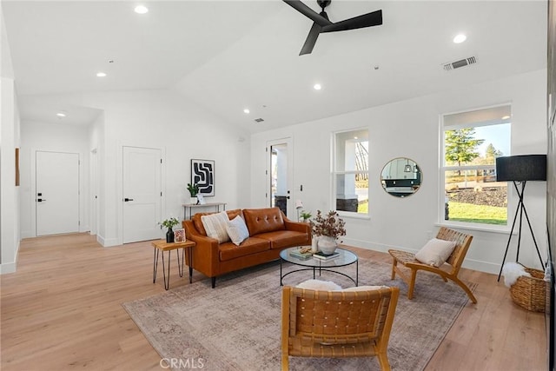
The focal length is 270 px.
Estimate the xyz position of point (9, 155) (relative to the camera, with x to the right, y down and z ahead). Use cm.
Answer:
(-383, -42, 380)

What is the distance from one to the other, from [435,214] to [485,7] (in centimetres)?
281

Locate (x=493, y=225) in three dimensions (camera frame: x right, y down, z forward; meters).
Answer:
(3.10, 0.57, 3.83)

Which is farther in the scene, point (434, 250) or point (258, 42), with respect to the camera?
point (258, 42)

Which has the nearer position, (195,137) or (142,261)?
(142,261)

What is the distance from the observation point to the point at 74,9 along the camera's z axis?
2.60m

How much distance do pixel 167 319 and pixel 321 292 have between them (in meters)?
1.82

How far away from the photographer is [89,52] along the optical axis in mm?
3486

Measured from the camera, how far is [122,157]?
5.57 meters

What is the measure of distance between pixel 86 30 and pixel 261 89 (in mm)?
3004

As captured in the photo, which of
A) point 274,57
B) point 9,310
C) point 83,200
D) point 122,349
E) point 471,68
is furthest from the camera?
point 83,200

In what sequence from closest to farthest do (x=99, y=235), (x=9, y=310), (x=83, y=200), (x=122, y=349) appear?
(x=122, y=349), (x=9, y=310), (x=99, y=235), (x=83, y=200)

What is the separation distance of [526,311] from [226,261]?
3.19 m

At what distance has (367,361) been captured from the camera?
193cm

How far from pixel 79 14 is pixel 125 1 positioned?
49cm

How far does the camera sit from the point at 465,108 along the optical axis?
400cm

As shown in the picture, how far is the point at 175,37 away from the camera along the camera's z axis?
11.9ft

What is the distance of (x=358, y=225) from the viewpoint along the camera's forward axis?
535cm

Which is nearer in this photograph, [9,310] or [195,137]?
[9,310]

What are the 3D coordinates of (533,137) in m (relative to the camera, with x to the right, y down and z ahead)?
(3.27, -0.61, 3.41)

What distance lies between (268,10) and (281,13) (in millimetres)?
171

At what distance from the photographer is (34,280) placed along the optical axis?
3.52 meters

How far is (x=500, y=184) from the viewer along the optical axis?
3807 millimetres
